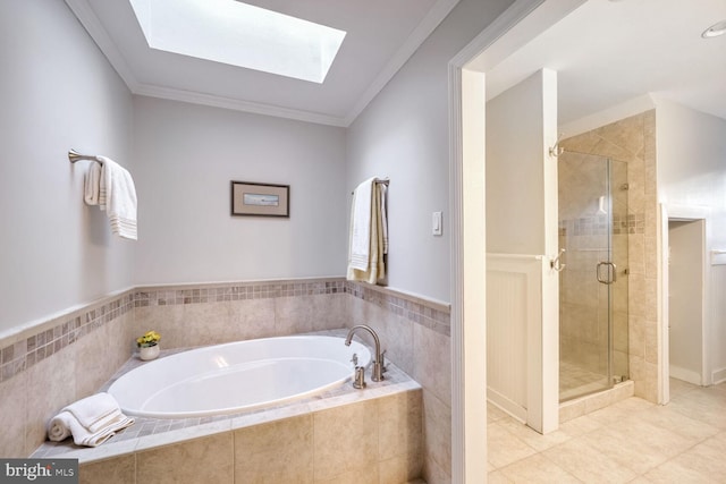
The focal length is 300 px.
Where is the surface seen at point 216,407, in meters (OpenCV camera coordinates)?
(-1.01, 1.14, 2.06)

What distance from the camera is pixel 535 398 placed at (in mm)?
2018

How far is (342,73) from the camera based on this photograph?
2.02m

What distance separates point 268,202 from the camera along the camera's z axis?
2.55 meters

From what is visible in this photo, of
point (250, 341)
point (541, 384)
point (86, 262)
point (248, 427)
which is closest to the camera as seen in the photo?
point (248, 427)

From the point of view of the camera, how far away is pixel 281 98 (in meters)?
2.37

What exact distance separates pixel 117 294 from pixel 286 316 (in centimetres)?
118

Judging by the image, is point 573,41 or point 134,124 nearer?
point 573,41

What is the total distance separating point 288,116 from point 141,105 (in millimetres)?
1072

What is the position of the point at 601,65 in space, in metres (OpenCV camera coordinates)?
(1.63, -1.21, 2.04)

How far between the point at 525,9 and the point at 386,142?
1104mm

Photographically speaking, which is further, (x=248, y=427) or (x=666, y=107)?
(x=666, y=107)

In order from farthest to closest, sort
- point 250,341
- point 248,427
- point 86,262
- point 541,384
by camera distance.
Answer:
point 250,341 > point 541,384 > point 86,262 > point 248,427

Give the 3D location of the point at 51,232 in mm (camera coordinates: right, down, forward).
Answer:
(-1317, -38, 1262)

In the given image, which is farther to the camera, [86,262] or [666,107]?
[666,107]

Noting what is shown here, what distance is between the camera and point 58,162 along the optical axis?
1320 millimetres

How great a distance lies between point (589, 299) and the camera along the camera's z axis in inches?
99.9

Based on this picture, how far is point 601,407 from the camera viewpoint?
2309 mm

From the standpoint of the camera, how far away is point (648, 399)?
2.40 metres

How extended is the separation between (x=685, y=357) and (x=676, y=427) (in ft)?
3.72

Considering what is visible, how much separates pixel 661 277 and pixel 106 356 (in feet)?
12.9

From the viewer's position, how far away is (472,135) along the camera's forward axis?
138 cm

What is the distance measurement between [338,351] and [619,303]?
96.9 inches
